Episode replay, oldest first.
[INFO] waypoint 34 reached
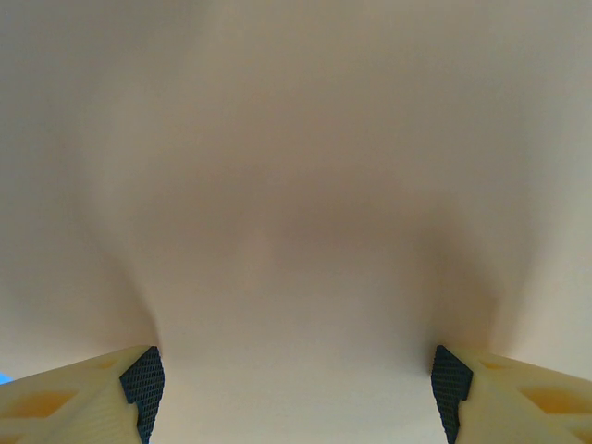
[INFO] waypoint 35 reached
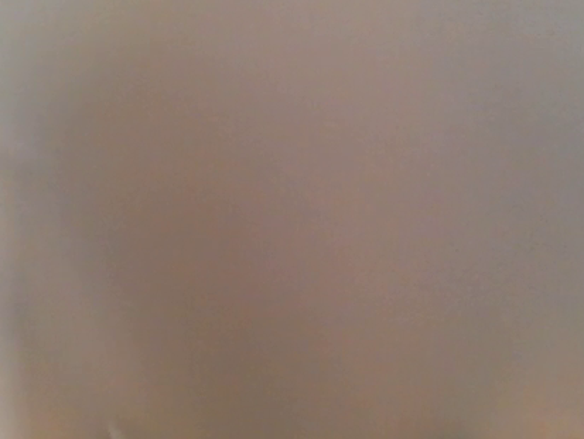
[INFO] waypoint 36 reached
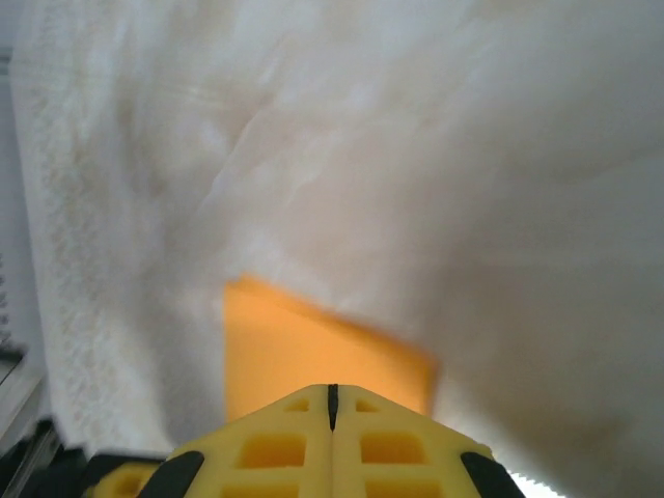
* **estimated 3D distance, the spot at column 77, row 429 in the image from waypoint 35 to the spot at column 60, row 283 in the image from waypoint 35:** 0.025 meters
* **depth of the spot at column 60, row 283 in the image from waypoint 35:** 0.082 meters
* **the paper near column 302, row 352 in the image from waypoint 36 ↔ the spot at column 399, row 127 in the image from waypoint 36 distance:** 0.080 meters
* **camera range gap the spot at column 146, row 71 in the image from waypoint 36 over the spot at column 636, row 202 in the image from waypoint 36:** 0.149 meters
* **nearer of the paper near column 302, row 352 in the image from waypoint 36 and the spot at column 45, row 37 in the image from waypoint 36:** the paper near column 302, row 352 in the image from waypoint 36
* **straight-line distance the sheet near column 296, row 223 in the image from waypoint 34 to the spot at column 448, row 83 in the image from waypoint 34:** 0.041 meters
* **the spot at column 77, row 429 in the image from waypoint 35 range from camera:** 0.087 meters
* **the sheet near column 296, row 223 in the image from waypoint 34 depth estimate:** 0.082 meters
